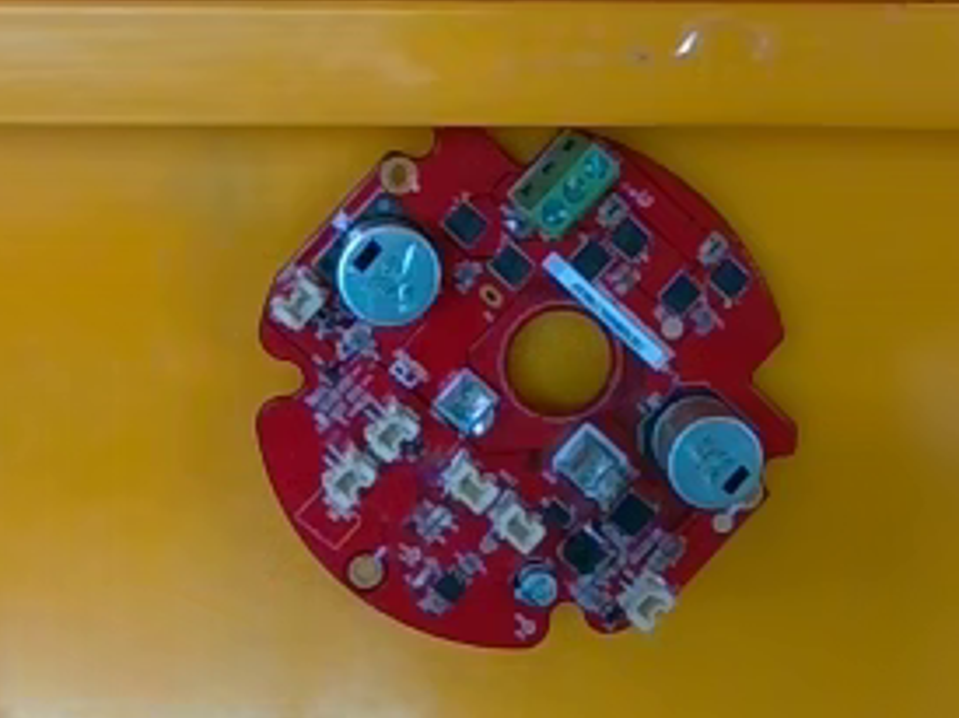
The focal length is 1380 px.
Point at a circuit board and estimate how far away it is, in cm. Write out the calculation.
Position in the image: (404, 443)
Edges: (347, 583), (693, 192)
Span in pixels = sqrt((693 - 347)^2 + (583 - 192)^2) = 522 px
Physical span: about 9.1 cm
Depth = focal length * physical span / span in pixels = 1380 * 9.1 / 522 = 24.1 cm
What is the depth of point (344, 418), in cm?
23.6
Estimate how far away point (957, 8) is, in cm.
16.5
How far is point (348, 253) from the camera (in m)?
0.216
